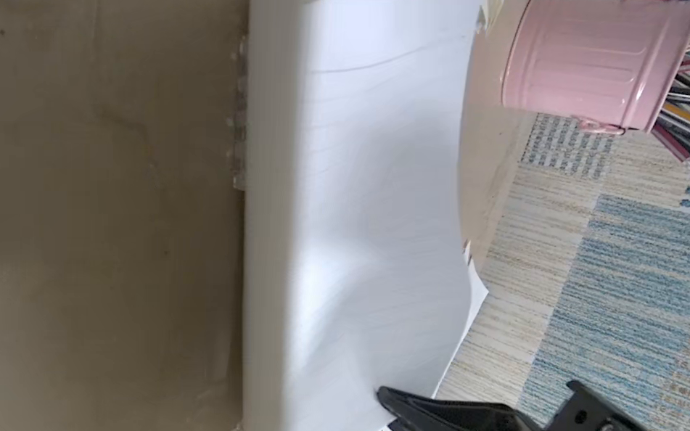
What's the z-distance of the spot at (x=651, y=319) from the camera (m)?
0.726 metres
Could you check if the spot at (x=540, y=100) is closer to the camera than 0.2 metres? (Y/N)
N
